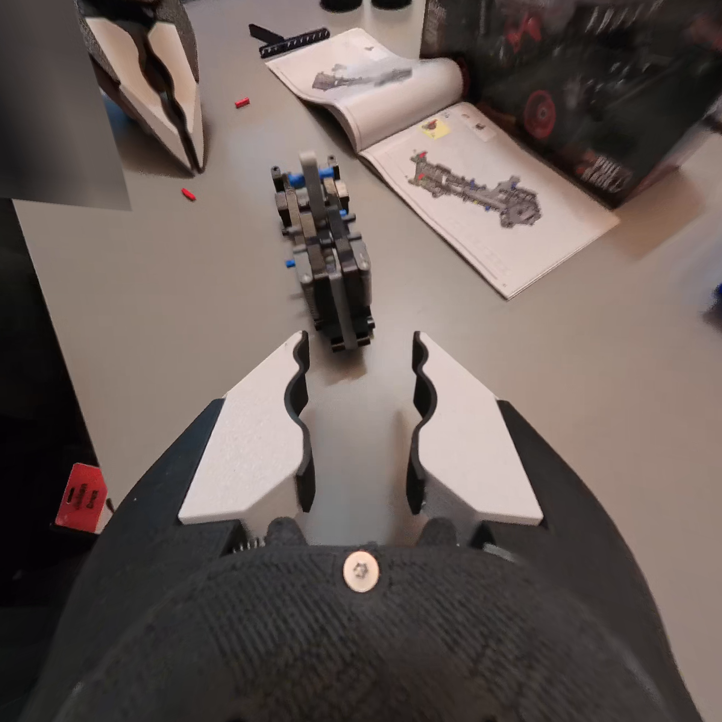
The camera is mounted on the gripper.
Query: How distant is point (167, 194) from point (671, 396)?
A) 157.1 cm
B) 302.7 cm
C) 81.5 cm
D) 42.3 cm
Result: D
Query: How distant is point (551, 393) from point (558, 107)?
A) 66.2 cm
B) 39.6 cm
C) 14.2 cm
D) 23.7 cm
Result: D
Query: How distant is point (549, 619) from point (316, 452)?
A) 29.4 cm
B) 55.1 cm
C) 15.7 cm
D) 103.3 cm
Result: C
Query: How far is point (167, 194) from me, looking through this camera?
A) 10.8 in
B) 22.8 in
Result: A
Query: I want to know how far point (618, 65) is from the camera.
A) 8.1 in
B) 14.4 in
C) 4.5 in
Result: A
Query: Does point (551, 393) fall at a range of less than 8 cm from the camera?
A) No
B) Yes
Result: A
